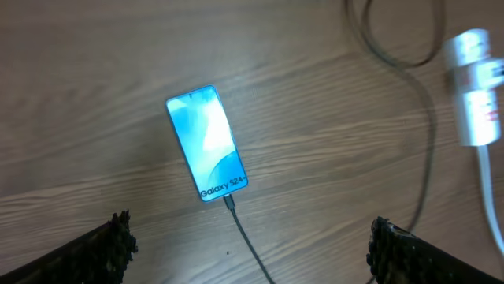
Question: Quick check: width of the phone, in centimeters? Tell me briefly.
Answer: About 7.4cm.

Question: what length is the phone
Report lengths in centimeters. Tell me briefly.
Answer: Around 15.8cm long.

